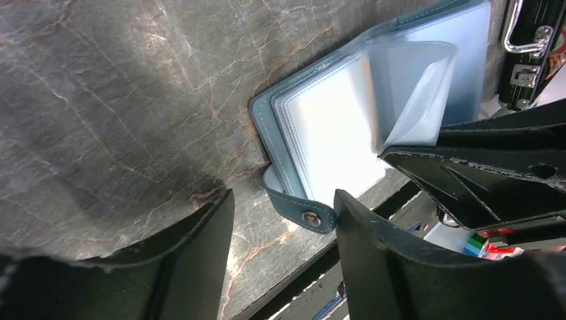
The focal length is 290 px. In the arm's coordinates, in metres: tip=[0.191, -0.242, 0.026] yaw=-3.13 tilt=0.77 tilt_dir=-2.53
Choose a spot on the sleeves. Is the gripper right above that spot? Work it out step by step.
Sleeves: at (334, 133)
Where the gripper would land: (283, 196)
Error right in the image: about 0.043 m
Error up in the image: about 0.022 m
Image right, in the arm's axes = (cos(yaw), sin(yaw)) = (cos(-3.13), sin(-3.13)) = (-1.000, -0.012)
Image up, in the arm's axes = (-sin(yaw), cos(yaw)) = (0.012, -1.000)
Move = error right * image right + error up * image up = 0.043 * (-1.000, -0.012) + 0.022 * (0.012, -1.000) = (-0.043, -0.023) m
Target = tip + move = (0.191, -0.242) + (-0.043, -0.023) = (0.148, -0.265) m
Distance to move = sqrt((-0.043)^2 + (-0.023)^2) = 0.049 m
Lined up (within 0.02 m)? 0.049 >= 0.02, so no
